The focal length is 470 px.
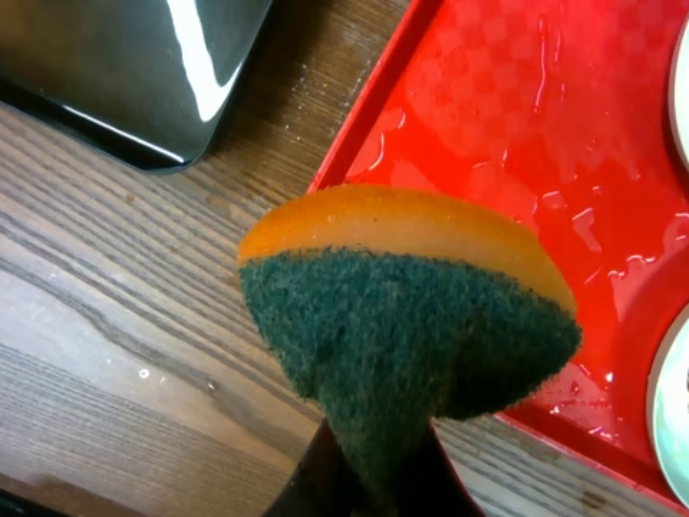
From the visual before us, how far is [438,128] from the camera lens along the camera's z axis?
25.4 cm

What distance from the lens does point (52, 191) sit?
0.858 feet

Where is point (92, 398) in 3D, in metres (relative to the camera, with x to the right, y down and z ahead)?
(-0.145, 0.081, 0.279)

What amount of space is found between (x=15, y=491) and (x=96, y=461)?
0.164 feet

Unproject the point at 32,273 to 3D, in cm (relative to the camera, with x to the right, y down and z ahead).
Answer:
(-17.1, 0.8, 26.8)

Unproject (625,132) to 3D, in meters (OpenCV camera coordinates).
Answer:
(0.161, -0.072, 0.254)

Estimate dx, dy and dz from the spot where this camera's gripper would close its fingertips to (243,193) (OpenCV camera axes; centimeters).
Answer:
(-6.1, -7.0, 16.6)

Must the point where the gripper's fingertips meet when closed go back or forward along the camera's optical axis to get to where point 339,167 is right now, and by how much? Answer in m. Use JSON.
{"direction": "forward", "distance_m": 0.156}

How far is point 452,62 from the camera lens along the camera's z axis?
24.9cm

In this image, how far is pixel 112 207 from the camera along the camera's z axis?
0.26 meters

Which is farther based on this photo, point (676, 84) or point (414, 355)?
point (676, 84)

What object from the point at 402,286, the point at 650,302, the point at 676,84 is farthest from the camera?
the point at 650,302

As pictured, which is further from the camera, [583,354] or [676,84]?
[583,354]

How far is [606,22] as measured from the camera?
246mm

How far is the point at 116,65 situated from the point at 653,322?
33.8 centimetres

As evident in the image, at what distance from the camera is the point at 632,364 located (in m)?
0.28

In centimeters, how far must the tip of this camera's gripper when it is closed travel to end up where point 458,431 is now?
21.1

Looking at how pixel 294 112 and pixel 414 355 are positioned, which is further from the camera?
pixel 294 112

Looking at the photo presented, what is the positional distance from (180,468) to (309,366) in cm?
25.6

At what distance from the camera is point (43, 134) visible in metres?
0.26

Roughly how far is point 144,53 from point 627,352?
0.32 meters

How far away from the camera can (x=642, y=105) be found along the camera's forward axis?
0.25 meters

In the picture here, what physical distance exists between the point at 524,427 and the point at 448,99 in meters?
0.19

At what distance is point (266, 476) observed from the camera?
287 mm

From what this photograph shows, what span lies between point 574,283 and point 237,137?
0.21 m

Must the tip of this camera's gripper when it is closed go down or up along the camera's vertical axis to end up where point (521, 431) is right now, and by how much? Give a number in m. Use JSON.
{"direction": "down", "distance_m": 0.074}

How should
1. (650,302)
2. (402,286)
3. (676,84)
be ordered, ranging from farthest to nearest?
(650,302) → (676,84) → (402,286)
